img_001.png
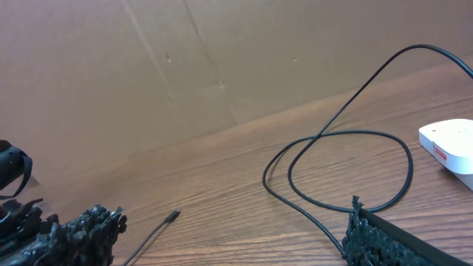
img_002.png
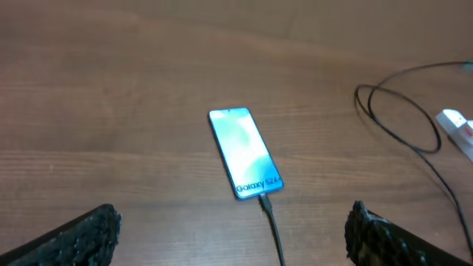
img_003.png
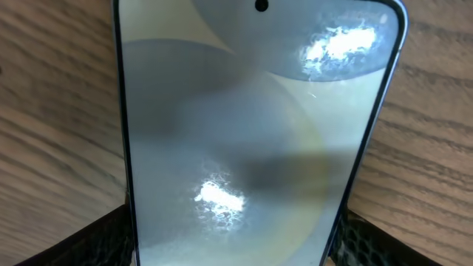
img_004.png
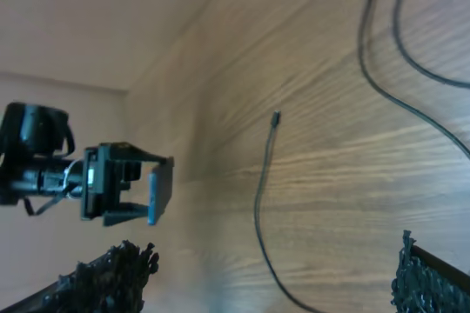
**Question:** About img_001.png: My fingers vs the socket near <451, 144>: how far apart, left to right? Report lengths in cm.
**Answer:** 23.5 cm right

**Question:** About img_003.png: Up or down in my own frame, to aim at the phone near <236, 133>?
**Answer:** up

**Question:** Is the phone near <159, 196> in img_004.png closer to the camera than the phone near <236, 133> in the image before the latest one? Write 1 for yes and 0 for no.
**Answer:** 0

